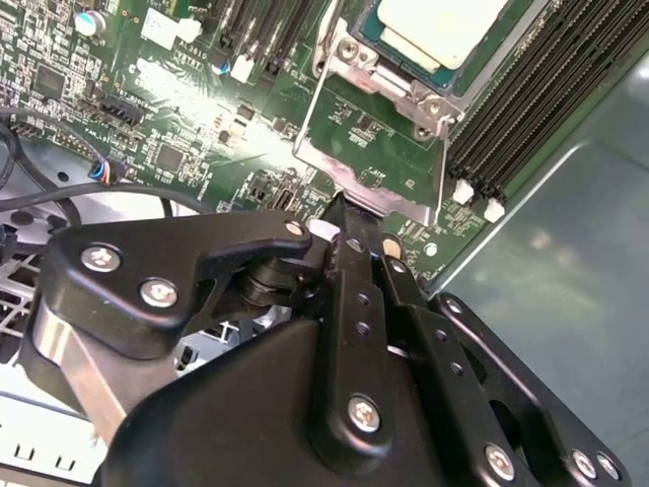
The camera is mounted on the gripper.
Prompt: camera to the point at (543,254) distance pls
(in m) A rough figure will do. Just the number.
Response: 0.22

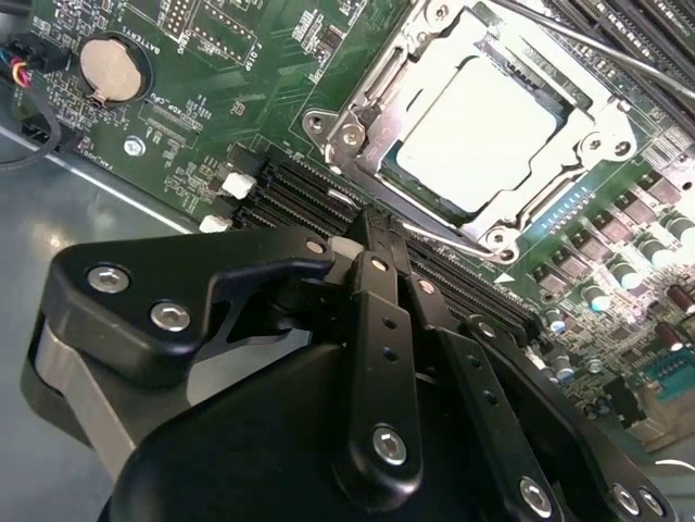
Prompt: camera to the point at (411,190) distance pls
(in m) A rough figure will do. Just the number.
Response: 0.16

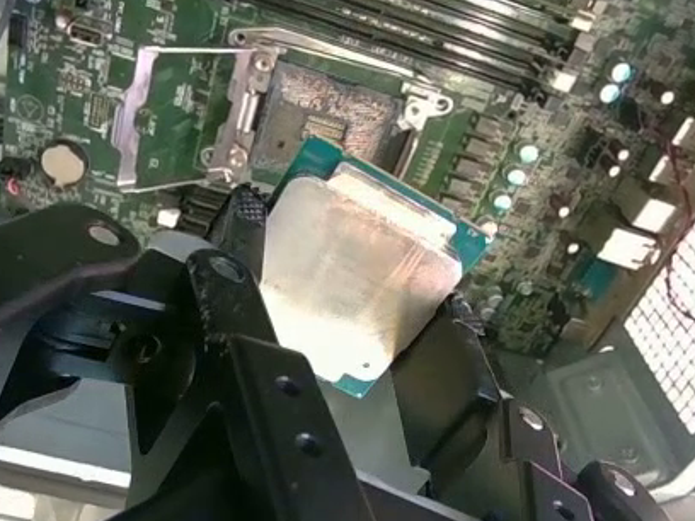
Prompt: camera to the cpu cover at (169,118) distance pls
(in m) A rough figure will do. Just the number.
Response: 0.31

